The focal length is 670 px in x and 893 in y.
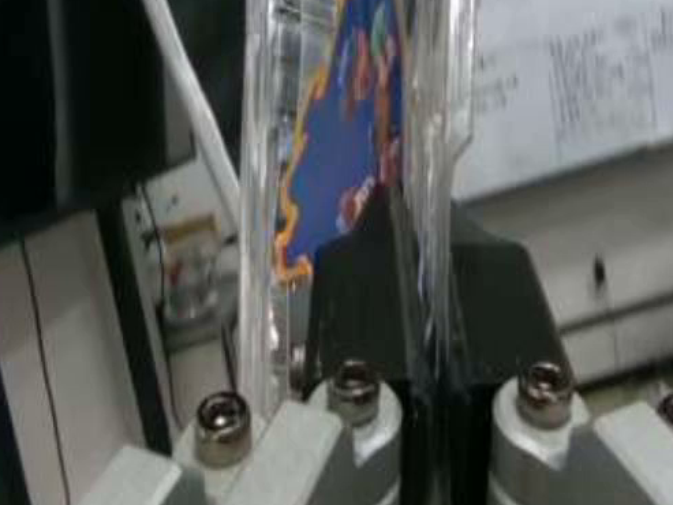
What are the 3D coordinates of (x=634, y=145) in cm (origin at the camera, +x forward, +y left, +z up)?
(238.4, -109.2, 29.3)

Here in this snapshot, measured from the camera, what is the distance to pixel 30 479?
100.8cm

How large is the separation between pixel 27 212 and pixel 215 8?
1.553 feet

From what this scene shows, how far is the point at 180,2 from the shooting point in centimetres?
111.6

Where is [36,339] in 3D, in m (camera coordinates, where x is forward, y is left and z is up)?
(1.073, 0.479, -0.104)

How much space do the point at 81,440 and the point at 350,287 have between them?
114.9 cm

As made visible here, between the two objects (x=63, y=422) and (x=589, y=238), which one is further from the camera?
(x=589, y=238)

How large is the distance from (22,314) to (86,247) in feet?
0.74

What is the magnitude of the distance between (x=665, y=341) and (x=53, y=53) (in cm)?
257.0

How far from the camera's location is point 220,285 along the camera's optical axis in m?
1.94

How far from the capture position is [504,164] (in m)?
2.41

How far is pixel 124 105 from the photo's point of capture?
1.12 meters

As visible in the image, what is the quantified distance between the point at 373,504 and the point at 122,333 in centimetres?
131.3

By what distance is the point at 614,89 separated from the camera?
2341 mm

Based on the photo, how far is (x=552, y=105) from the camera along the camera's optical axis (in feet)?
7.75

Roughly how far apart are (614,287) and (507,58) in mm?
938

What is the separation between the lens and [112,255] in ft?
4.30

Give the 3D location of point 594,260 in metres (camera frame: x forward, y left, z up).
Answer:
(2.729, -1.072, -0.025)

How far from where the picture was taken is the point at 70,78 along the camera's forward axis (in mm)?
951
